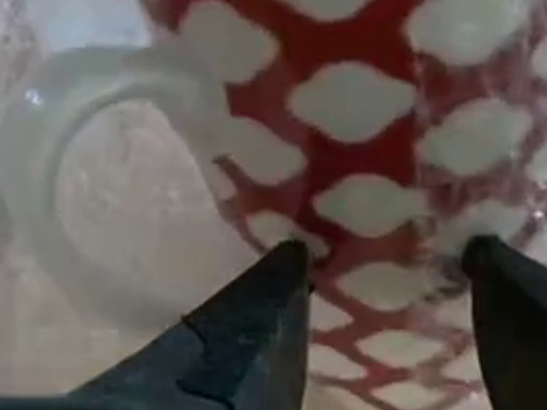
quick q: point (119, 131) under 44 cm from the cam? Yes.
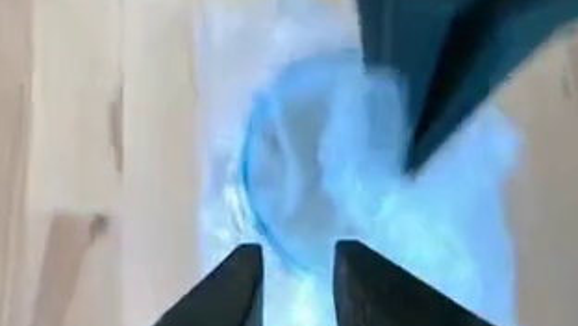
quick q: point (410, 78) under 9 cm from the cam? No.
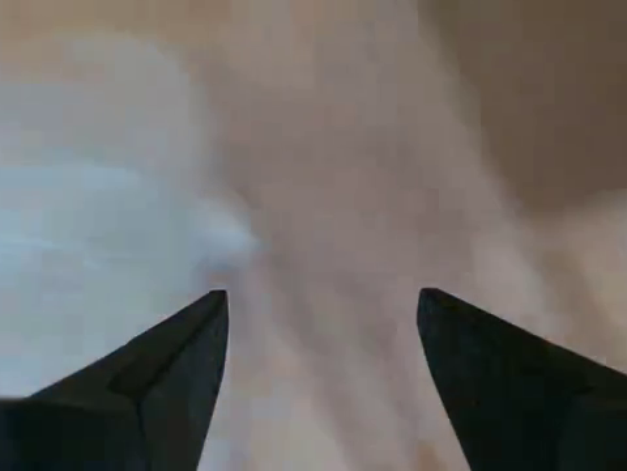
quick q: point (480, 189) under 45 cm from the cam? Yes.
